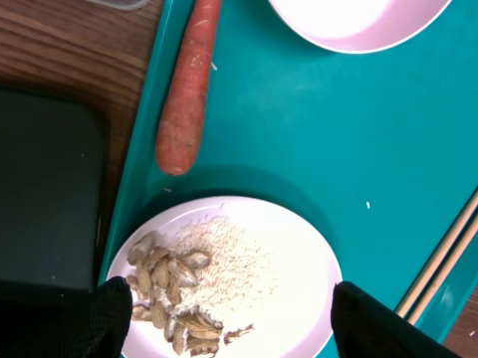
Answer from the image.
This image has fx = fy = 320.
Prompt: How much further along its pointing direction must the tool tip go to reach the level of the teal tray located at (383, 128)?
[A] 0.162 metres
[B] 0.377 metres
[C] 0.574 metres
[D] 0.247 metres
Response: A

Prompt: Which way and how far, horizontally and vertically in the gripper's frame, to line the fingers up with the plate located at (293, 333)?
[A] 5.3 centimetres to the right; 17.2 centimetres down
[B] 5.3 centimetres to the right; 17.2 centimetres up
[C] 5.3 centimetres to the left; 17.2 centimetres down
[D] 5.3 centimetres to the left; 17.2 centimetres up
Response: A

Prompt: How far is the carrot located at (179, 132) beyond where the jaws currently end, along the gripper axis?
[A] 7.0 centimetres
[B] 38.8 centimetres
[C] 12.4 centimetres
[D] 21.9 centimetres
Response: C

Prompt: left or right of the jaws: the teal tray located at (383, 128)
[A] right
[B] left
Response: A

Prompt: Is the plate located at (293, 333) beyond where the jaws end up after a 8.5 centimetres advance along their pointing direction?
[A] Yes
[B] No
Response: A

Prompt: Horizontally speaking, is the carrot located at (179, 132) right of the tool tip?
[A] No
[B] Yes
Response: A

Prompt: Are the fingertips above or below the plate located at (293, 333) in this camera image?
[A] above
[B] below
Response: A

